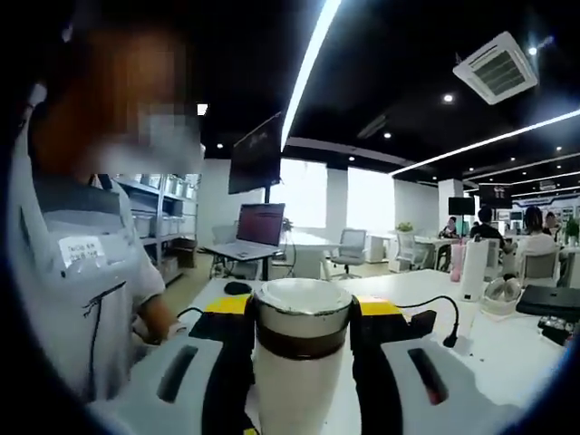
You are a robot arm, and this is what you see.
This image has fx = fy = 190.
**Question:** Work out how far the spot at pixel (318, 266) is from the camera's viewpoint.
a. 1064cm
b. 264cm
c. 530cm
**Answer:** b

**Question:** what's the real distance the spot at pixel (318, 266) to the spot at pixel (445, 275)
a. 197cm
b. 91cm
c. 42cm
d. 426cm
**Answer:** a

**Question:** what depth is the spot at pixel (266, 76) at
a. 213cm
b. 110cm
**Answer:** a

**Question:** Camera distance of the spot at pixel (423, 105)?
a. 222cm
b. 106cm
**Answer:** a

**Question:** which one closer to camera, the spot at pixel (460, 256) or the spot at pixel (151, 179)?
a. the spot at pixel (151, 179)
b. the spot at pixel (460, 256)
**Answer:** b

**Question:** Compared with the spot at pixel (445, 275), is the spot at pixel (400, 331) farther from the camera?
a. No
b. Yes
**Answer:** a

